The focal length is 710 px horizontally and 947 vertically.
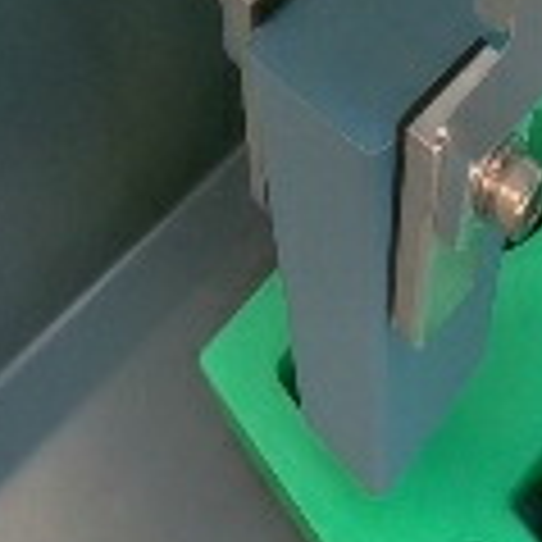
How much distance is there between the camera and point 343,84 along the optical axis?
0.117 meters

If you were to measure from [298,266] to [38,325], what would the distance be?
0.195 metres

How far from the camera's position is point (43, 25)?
267 mm

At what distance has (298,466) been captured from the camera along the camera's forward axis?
225mm

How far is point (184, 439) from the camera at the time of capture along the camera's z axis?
11.34 inches

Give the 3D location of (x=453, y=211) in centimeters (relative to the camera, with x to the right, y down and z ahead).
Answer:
(2.9, -0.7, 11.4)

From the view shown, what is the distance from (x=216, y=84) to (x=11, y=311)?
113 millimetres

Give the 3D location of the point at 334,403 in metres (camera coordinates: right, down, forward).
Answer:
(0.016, 0.025, 0.176)

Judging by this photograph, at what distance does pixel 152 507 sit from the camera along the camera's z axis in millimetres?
279

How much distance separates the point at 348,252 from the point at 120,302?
201 millimetres

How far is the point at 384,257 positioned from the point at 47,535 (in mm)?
204

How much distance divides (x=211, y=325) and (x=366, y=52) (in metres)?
0.196

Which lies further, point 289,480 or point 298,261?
point 289,480

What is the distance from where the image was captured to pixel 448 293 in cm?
13.4

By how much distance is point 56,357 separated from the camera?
312 mm

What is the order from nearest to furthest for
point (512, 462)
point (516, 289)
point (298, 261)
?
point (298, 261), point (512, 462), point (516, 289)

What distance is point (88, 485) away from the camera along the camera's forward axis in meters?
0.287

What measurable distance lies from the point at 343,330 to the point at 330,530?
3.24 inches

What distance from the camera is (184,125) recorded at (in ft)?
1.040

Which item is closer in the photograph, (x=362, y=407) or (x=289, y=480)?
(x=362, y=407)

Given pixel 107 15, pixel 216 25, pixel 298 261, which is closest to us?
pixel 298 261

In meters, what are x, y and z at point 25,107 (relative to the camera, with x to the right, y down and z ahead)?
(-0.090, -0.045, 0.275)
